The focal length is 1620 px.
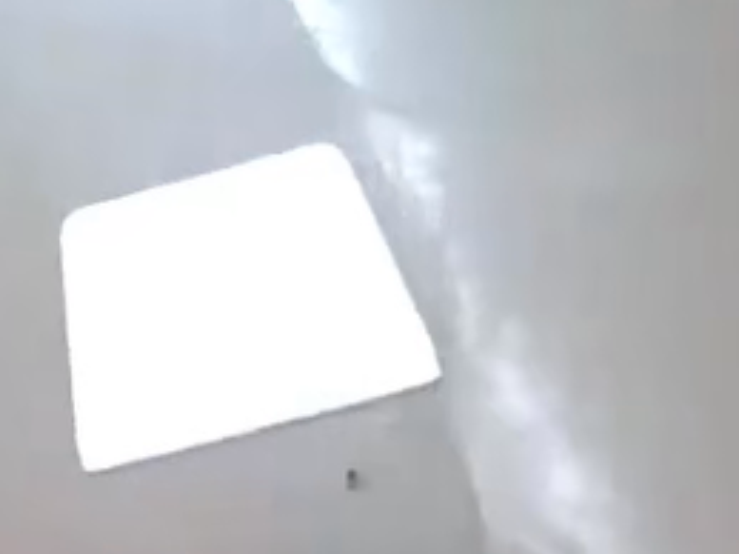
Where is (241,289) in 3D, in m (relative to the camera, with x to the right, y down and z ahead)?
(-0.048, 0.005, 0.601)

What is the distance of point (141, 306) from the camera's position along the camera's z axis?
0.601 meters

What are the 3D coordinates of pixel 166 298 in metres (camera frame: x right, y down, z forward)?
(-0.076, 0.008, 0.601)

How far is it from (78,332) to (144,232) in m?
0.045

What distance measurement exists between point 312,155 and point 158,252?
2.68 inches

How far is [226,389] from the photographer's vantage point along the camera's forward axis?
0.596m

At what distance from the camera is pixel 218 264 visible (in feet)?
1.976

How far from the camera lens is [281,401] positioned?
596mm

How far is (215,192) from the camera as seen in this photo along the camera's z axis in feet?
1.980

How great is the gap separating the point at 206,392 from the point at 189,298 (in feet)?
0.118

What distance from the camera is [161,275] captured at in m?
0.602

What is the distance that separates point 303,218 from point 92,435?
0.112 metres

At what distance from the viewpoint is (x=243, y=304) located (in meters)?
0.600

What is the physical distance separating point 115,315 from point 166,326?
0.78 inches

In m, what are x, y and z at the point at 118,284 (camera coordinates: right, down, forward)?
(-0.094, 0.003, 0.602)

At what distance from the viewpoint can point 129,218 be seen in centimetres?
60.1

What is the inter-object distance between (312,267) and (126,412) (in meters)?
0.088

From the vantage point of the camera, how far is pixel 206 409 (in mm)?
596
